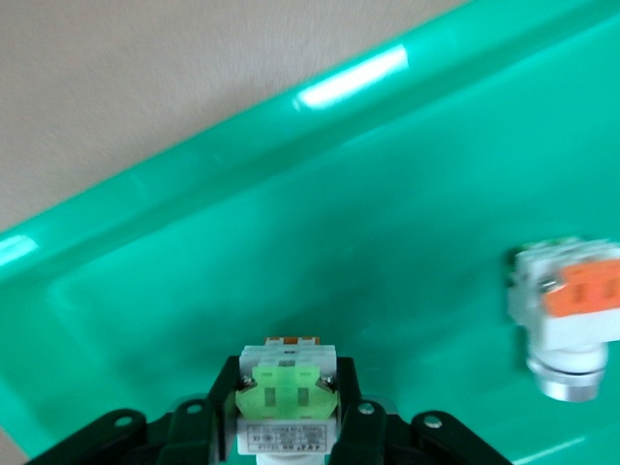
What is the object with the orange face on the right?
It looks like an electrical switch part with a white body and a round silver end.
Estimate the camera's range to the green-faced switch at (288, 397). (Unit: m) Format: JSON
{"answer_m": 0.143}
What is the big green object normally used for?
It is normally used for holding or carrying loose items.
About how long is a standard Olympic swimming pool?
50 metres
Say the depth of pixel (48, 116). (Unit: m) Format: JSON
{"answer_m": 0.140}
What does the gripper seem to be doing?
It seems to be picking up or placing a small electrical part in a green tray.
